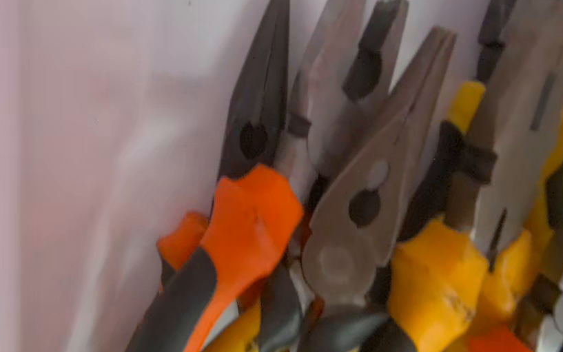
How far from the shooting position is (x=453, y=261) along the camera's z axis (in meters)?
0.12

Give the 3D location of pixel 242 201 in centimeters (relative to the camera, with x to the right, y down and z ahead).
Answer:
(-1.1, 0.6, 11.8)

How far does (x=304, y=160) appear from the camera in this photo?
0.12 m

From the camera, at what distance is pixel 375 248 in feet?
0.39

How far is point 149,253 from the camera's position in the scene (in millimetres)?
149

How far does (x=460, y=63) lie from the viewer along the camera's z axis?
0.470 feet

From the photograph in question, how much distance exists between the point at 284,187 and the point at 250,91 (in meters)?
0.03

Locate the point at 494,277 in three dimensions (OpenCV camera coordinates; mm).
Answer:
(55, 25, 126)

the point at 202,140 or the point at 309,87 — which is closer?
the point at 309,87

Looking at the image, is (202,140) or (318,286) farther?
(202,140)

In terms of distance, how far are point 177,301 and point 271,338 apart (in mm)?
26

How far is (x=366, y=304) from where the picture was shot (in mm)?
120

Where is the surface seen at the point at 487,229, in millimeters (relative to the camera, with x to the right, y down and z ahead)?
(51, 13, 121)

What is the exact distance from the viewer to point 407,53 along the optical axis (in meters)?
0.14

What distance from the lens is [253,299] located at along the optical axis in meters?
0.13

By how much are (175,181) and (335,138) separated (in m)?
0.05

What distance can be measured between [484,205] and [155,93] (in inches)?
3.75

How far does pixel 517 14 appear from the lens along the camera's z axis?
125 millimetres

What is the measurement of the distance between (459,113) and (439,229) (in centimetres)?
3.2

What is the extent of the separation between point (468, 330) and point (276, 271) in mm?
54
